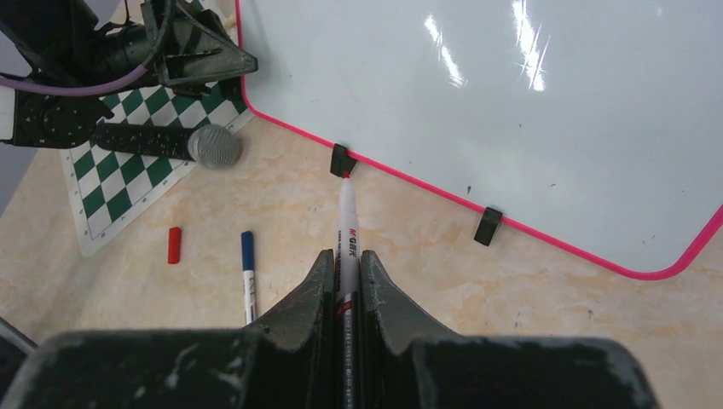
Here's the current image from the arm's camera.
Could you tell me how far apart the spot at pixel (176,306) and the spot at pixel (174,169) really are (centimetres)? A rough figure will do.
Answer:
17 centimeters
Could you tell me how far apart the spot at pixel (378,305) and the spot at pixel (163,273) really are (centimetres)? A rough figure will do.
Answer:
41 centimeters
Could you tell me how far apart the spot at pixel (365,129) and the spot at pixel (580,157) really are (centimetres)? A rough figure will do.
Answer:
18 centimeters
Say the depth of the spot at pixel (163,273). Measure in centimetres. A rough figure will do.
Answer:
42 centimeters
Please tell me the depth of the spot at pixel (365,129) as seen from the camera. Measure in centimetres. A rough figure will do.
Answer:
34 centimeters
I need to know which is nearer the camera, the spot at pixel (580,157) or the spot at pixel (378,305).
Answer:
the spot at pixel (378,305)
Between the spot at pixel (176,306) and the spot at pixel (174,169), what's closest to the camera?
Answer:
the spot at pixel (176,306)
